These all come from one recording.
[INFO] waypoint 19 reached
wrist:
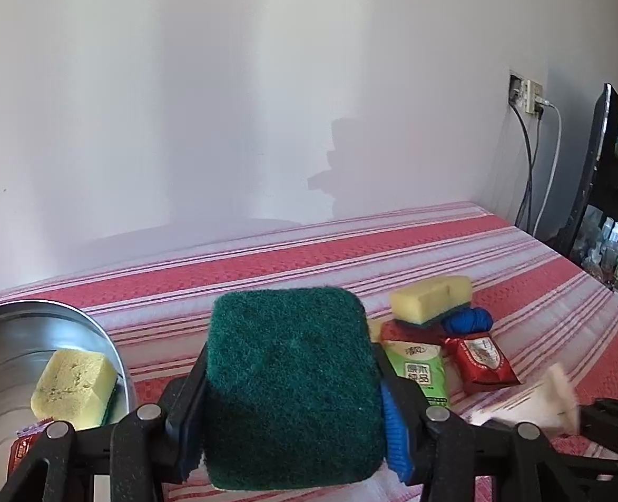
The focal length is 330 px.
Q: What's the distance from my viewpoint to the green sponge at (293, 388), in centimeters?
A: 8.9 centimeters.
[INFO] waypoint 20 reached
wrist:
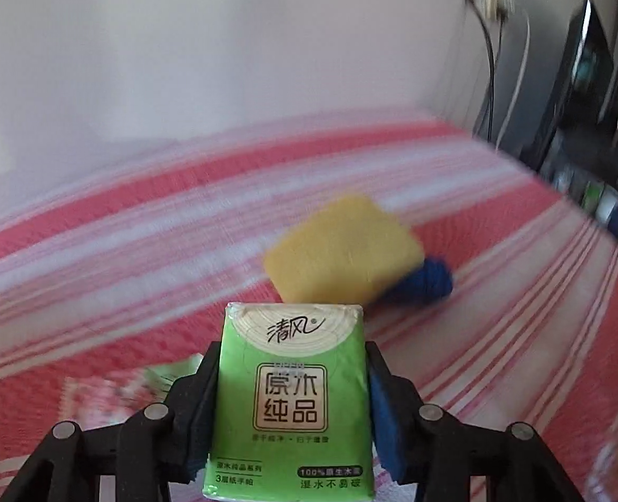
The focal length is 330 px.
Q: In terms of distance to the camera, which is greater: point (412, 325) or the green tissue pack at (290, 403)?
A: Point (412, 325).
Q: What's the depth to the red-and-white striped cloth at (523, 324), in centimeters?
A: 16.9 centimeters.
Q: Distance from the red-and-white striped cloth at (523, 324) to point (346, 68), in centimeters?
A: 39.1 centimeters.
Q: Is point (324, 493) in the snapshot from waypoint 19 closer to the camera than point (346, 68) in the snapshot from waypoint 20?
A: Yes.
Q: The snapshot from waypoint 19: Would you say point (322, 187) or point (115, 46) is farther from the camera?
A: Point (322, 187).
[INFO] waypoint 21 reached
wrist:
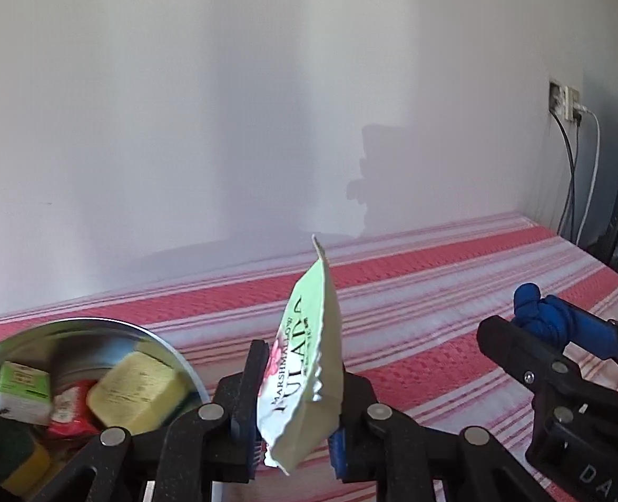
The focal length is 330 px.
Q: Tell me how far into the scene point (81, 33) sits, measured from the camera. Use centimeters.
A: 22.4 centimeters.
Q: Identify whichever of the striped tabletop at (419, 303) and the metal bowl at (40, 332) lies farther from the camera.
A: The striped tabletop.
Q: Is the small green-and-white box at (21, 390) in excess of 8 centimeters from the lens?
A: Yes.
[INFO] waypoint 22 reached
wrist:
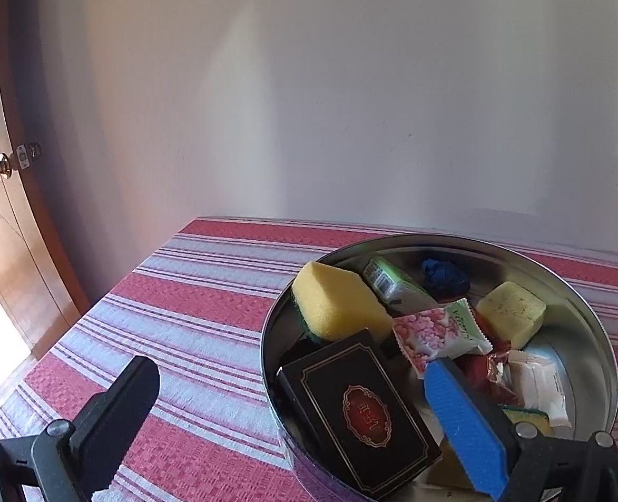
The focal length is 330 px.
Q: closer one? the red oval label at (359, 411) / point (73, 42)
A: The red oval label at (359, 411).
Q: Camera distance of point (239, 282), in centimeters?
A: 37.8 centimeters.
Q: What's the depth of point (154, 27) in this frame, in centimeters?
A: 41.6 centimeters.
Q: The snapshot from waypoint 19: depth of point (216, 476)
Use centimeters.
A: 7.6 centimeters.
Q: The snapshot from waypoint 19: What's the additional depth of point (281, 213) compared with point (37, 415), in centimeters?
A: 31.1 centimeters.
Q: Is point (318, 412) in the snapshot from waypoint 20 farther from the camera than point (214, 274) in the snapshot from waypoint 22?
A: No.
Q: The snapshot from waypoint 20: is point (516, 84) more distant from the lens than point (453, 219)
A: Yes.
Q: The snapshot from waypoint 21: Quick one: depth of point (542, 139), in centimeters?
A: 52.9 centimeters.
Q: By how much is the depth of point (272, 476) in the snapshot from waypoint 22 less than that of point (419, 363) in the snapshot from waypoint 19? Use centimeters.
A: 4.6 centimeters.
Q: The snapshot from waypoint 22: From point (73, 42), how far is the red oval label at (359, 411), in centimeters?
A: 81.4 centimeters.
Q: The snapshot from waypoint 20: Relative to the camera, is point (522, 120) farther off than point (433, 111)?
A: Yes.
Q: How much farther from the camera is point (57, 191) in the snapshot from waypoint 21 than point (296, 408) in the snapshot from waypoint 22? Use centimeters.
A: 13.9 centimeters.
